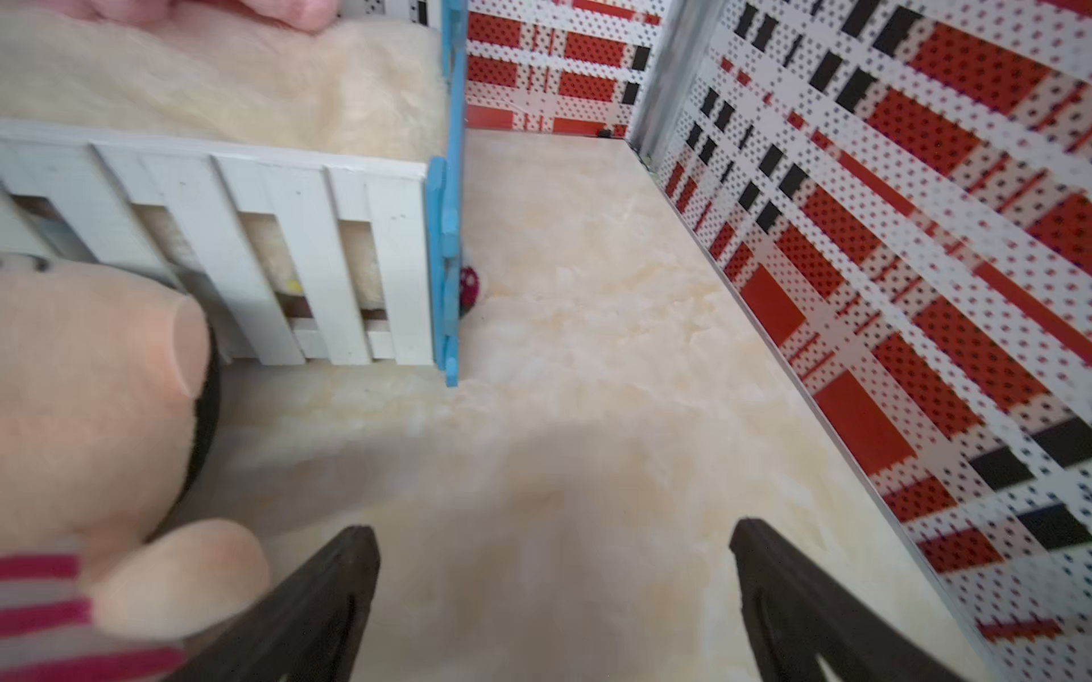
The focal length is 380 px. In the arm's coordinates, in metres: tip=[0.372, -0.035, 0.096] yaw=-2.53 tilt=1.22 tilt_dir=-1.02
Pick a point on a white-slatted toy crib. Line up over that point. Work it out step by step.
White-slatted toy crib: at (237, 236)
Going straight down, the gripper lands at: (508, 620)
Error right in the picture ≈ -0.118 m
Error up in the picture ≈ 0.093 m
Picture right, in the arm's axes = (cos(yaw), sin(yaw)) = (cos(-2.53), sin(-2.53)) = (-0.819, -0.574)
Picture up, in the arm's axes = (-sin(yaw), cos(yaw)) = (0.574, -0.819)
Move = error right * picture right + error up * picture up = -0.118 * (-0.819, -0.574) + 0.093 * (0.574, -0.819) = (0.150, -0.008) m
Goal = tip + move = (0.372, -0.035) + (0.150, -0.008) = (0.522, -0.043) m
Distance to move = sqrt(0.150^2 + (-0.008)^2) = 0.150 m
Lined up before moving (within 0.02 m)? 0.150 >= 0.02, so no
